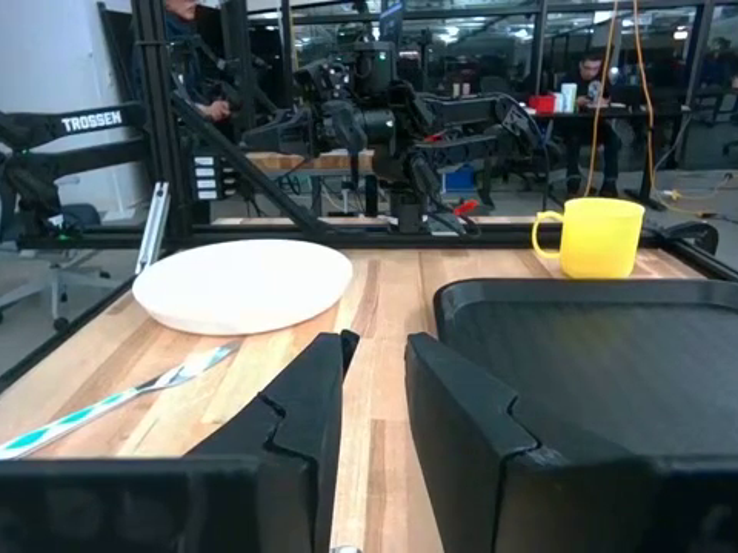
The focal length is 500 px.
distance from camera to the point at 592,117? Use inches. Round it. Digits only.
137
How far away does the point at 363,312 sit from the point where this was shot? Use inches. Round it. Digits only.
22
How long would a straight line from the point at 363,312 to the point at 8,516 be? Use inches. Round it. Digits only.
20
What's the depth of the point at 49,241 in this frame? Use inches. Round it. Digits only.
31
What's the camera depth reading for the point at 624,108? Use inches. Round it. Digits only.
138
